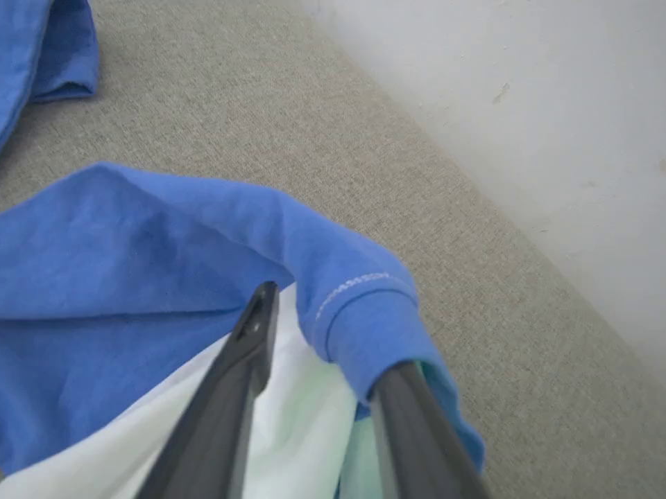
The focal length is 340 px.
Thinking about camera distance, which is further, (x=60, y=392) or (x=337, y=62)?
(x=337, y=62)

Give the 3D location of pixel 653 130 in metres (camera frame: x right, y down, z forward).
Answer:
(0.215, -0.080, 0.234)

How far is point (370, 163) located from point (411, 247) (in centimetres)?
6.5

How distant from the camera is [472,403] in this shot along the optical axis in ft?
0.589

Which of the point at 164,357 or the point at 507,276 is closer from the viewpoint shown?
the point at 164,357

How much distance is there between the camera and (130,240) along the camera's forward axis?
0.136 meters

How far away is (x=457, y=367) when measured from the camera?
0.609 ft

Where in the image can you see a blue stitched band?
(357, 305)

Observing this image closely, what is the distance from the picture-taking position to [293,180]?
0.203 meters

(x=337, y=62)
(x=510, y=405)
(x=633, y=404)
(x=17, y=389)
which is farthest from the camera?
(x=337, y=62)

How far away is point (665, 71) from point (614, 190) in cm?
8.8

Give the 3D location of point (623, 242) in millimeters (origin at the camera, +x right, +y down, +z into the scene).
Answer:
(236, -6, 287)

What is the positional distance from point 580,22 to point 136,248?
0.304 meters

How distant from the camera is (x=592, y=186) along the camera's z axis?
28.1cm

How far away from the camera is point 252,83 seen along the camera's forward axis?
231 millimetres

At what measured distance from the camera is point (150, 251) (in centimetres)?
13.8

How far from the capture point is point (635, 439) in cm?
20.8

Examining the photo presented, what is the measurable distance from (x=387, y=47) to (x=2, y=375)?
378 millimetres
